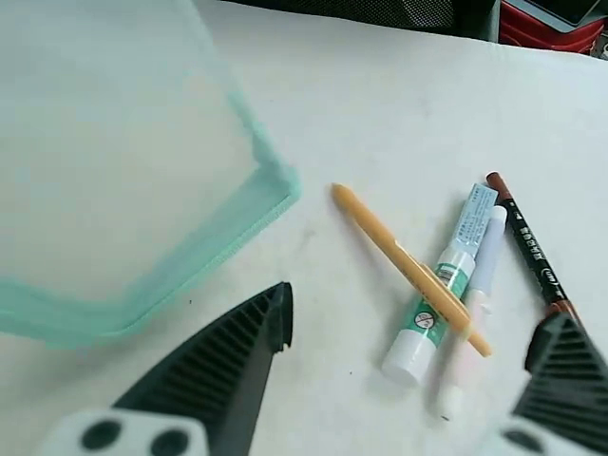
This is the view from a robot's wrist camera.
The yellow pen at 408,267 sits 23 centimetres from the camera.
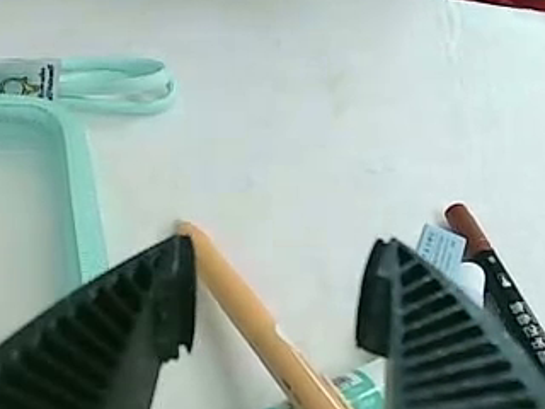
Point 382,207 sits 30 centimetres from the camera.
